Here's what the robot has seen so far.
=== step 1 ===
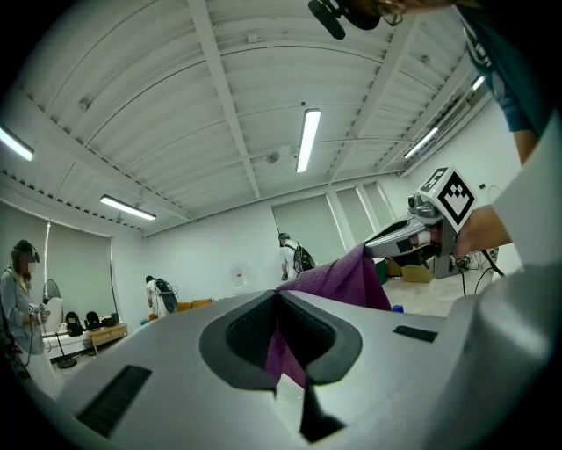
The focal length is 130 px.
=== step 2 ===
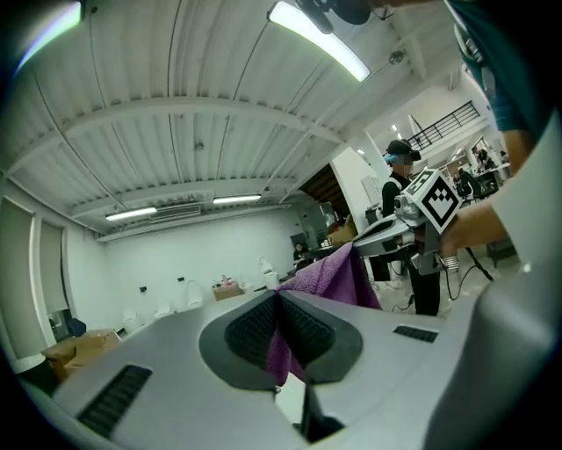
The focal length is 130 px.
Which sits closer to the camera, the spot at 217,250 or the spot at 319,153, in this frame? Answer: spot at 319,153
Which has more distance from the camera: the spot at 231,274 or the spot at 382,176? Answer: spot at 231,274
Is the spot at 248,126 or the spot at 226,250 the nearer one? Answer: spot at 248,126
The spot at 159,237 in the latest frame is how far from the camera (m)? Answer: 3.1
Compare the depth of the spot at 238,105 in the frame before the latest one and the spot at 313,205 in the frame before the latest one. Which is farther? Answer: spot at 313,205 in the frame before the latest one
